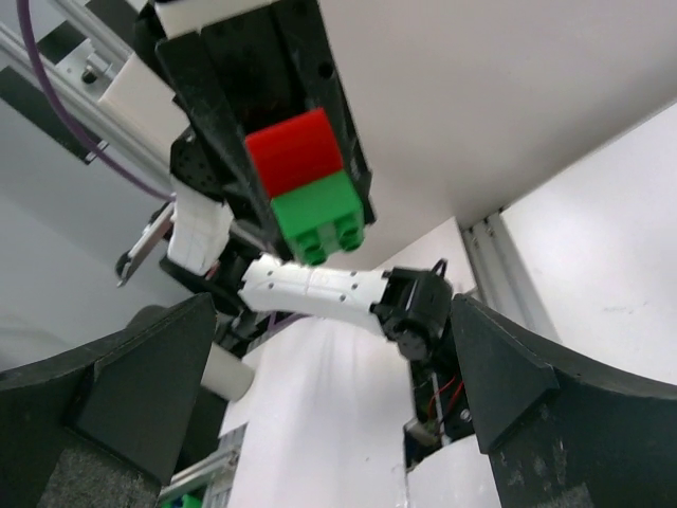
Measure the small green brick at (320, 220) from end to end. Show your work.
Physical size ≈ 3.2 cm
Edge pixels: (285, 236), (360, 203)
Size in the image = √((360 - 285)² + (236 - 203)²) = 82 px
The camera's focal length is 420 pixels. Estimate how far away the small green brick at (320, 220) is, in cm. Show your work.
Distance = focal length · physical size / size in the image = 420 · 3.2 / 82 = 16.4 cm
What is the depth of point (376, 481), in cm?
50.1
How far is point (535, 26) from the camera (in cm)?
57.1
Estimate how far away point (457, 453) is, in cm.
44.2
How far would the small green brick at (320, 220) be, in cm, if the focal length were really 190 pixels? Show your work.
Distance = focal length · physical size / size in the image = 190 · 3.2 / 82 = 7.4 cm
